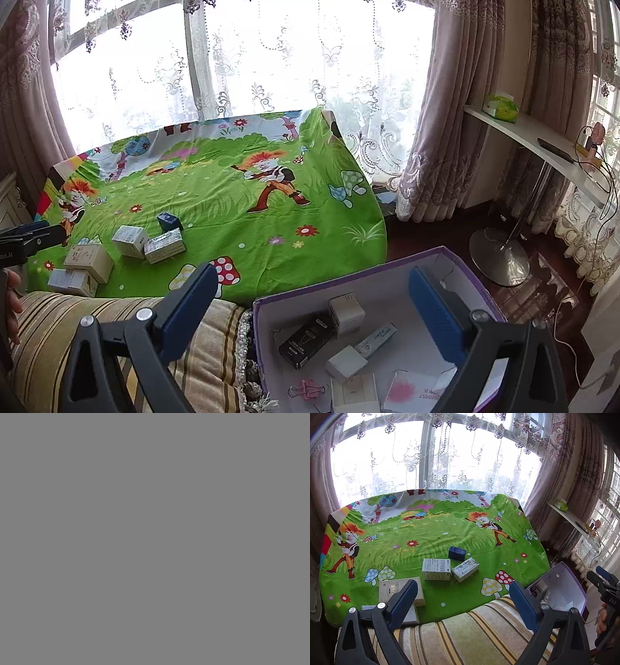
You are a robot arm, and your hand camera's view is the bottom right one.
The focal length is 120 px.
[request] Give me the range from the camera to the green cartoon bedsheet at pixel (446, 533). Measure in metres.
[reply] 0.440m
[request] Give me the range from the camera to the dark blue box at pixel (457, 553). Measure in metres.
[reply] 0.340m
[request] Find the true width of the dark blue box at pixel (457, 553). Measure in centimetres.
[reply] 4.9cm
